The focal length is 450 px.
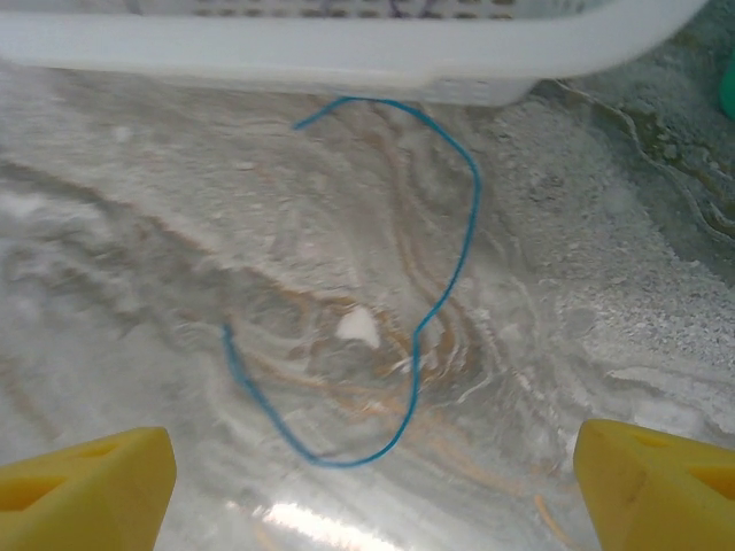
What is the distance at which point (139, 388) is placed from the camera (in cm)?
23.7

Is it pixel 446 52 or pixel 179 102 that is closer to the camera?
pixel 446 52

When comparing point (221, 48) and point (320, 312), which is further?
point (320, 312)

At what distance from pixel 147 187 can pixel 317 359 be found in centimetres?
13.6

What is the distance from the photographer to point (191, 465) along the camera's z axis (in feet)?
0.74

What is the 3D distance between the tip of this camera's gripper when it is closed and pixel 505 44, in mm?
95

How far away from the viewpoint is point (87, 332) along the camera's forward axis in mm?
248

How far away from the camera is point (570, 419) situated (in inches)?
7.37

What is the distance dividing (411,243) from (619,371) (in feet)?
0.34

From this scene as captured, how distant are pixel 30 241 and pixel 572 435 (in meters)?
0.31

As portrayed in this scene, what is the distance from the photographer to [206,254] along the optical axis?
23.5 cm

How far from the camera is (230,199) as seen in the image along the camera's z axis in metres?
0.23

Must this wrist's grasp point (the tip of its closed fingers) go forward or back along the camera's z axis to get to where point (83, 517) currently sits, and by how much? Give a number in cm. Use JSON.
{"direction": "back", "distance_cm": 2.6}

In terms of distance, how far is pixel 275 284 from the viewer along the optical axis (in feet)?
0.73

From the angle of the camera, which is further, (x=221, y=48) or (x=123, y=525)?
(x=221, y=48)

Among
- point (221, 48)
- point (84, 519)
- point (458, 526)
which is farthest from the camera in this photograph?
point (458, 526)

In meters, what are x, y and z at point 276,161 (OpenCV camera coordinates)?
(-0.048, -0.059, 0.230)

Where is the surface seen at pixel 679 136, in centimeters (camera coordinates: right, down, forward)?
(13.1, -5.9, 18.7)

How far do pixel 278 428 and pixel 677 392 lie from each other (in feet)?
0.57

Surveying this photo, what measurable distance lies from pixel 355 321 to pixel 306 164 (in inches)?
3.27

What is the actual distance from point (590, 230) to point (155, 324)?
219 mm

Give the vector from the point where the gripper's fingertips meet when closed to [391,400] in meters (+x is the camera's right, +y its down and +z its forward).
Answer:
(0.009, 0.021, 0.112)

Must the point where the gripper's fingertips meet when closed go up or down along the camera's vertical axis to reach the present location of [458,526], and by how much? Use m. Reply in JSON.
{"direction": "down", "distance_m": 0.073}

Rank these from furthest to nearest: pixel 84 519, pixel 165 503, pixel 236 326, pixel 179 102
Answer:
pixel 179 102, pixel 236 326, pixel 165 503, pixel 84 519

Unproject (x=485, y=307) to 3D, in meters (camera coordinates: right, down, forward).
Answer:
(0.052, 0.014, 0.199)

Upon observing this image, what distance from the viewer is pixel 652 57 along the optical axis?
0.19 metres

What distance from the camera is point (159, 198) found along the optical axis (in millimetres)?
245
